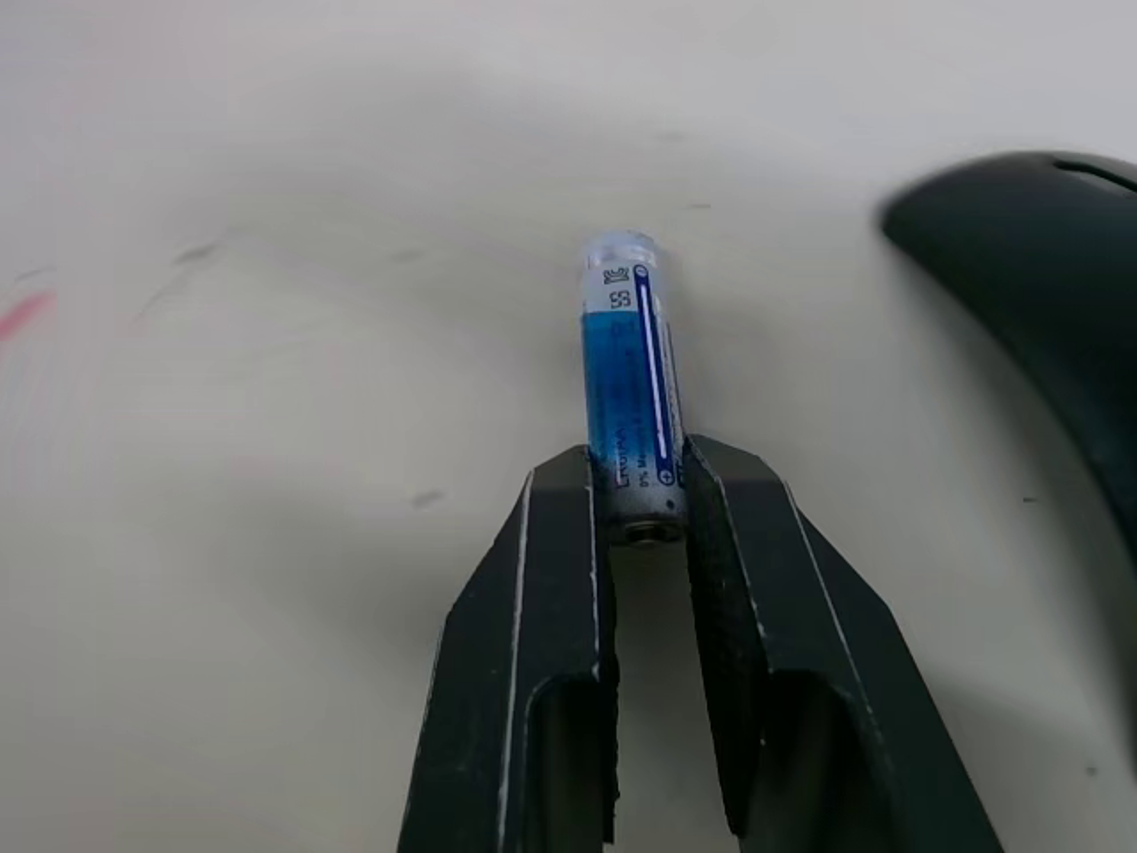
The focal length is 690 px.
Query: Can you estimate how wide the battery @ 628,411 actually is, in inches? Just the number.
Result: 0.5
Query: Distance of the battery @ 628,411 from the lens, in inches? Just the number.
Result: 3.8
